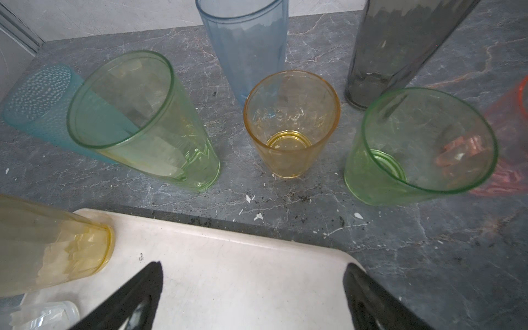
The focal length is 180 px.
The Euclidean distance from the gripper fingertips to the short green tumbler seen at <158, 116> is 10 centimeters.
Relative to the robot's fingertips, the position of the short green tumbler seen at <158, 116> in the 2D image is higher.
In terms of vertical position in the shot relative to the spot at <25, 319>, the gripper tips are further up.
